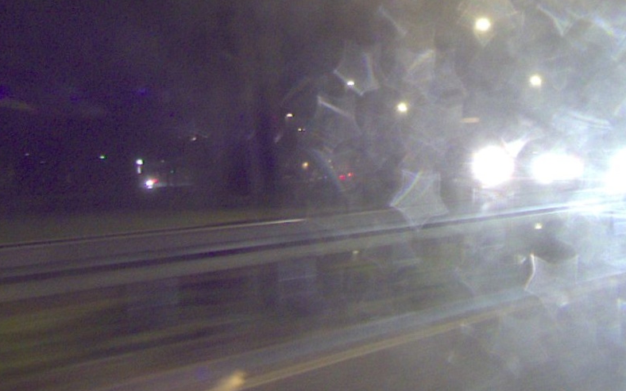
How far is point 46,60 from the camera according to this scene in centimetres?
6562

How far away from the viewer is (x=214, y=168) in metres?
21.2

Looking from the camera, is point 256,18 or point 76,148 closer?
point 256,18

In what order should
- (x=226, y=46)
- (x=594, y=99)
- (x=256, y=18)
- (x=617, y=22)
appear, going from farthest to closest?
(x=594, y=99) > (x=617, y=22) > (x=256, y=18) > (x=226, y=46)

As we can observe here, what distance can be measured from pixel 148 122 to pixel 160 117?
3888 millimetres

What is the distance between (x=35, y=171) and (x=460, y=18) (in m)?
62.0

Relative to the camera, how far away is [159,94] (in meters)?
74.5

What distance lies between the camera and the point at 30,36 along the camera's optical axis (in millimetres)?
63279

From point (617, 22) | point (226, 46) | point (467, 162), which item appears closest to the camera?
point (226, 46)

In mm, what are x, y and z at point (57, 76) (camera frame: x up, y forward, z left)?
(9444, 64556, 20928)

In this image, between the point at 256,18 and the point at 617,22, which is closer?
the point at 256,18

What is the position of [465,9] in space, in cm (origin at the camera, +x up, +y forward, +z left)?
(190, 816, -162)

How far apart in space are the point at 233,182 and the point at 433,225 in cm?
1432

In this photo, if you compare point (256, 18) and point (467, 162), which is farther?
point (467, 162)

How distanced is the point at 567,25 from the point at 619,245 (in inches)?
152

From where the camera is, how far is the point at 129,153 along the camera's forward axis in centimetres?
7349

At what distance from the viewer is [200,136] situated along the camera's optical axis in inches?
831

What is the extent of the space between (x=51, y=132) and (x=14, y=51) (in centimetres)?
795

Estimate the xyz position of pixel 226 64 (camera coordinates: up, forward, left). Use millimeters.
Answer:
(3328, 20542, 2266)

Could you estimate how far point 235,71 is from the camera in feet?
67.4

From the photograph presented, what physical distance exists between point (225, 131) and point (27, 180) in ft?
201

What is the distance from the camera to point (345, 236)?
646 centimetres

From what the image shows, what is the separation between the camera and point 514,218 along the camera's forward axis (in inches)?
310
